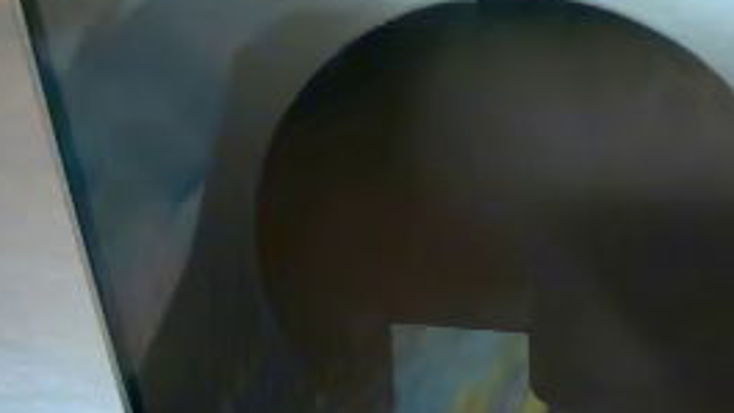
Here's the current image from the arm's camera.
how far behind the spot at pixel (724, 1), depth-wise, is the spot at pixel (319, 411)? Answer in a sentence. Depth difference is 0.9in.
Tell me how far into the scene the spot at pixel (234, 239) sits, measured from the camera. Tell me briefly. 3.2in, roughly.
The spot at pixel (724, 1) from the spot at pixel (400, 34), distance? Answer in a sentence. It comes to 1.0in.
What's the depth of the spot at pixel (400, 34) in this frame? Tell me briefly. Maybe 2.8in.
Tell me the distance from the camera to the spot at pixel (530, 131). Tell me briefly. Roughly 2.9in from the viewpoint.
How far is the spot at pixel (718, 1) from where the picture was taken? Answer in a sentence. The spot at pixel (718, 1) sits about 2.6in away.
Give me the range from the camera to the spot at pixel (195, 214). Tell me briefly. 3.2in or so.
